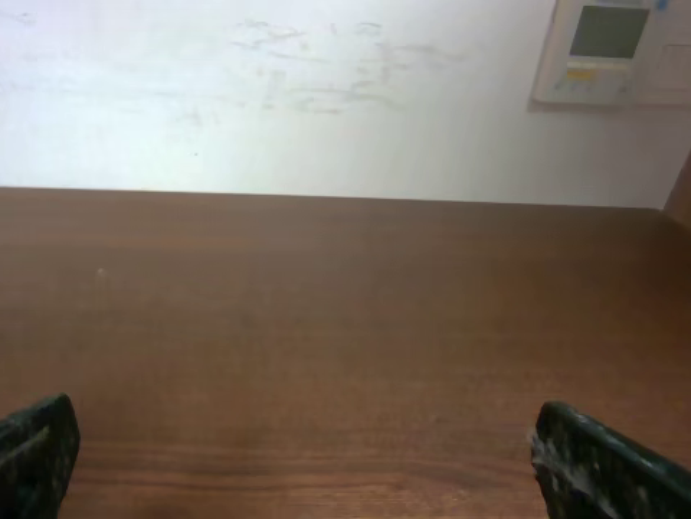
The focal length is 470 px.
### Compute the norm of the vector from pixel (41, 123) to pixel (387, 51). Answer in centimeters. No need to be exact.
42

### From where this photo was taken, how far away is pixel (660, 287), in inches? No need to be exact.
20

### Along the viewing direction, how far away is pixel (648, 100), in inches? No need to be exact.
24

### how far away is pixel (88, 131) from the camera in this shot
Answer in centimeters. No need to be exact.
55

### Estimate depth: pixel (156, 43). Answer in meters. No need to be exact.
0.51

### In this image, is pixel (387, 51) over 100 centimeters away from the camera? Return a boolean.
False

